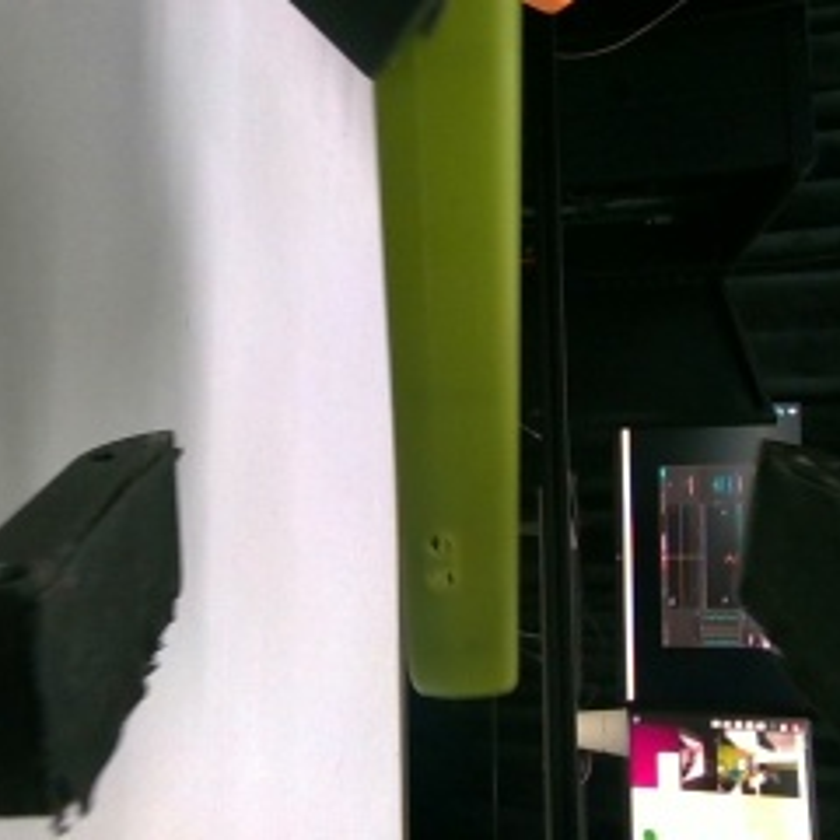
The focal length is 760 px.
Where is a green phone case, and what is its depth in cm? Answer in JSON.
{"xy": [449, 96], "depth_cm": 9.9}
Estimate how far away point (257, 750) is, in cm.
24.8
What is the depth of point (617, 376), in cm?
170.8
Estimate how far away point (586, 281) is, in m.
1.865
